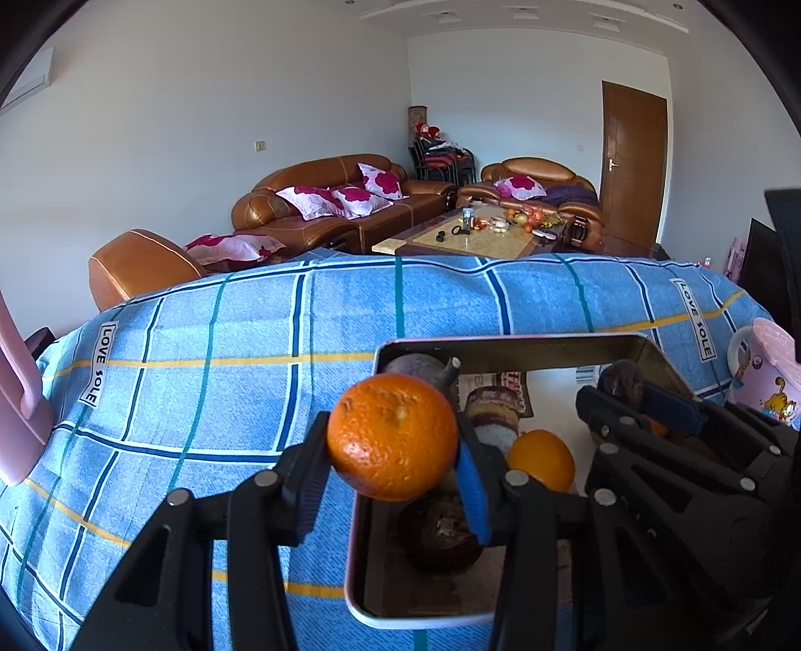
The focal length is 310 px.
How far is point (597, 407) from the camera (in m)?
0.119
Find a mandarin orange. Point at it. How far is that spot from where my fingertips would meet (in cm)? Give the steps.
Where the fingertips would meet: at (391, 422), depth ≈ 13.1 cm
Mandarin orange: at (392, 436), depth ≈ 8.9 cm
Ahead = object depth − fingertip depth = 8.9 − 13.1 = -4.2 cm
Right of the fingertips ≈ 0.1 cm
Down from the fingertips ≈ -0.6 cm
Distance = √(ahead² + right² + down²) = √((-4.2)² + 0.1² + (-0.6)²) = 4.2 cm
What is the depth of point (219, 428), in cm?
18.8
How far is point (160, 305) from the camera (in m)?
0.239
